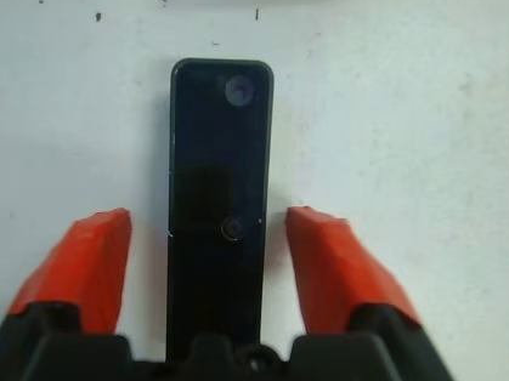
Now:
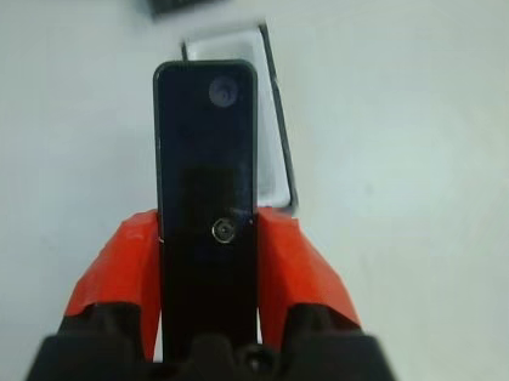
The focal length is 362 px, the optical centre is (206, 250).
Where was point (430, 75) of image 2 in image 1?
out of view
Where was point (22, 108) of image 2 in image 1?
out of view
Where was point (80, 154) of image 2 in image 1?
out of view
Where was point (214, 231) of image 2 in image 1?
moved
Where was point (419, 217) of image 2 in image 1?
out of view
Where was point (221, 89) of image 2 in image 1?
moved
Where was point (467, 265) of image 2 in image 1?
out of view
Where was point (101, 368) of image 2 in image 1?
on the gripper
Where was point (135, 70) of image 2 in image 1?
out of view
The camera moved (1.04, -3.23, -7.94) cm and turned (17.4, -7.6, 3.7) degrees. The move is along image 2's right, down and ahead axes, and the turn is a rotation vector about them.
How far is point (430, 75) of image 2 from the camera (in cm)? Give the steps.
Match in image 1: out of view, so can't triangulate
Depth ≈ 19.8 cm
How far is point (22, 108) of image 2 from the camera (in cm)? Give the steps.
Match in image 1: out of view, so can't triangulate
Depth ≈ 22.7 cm
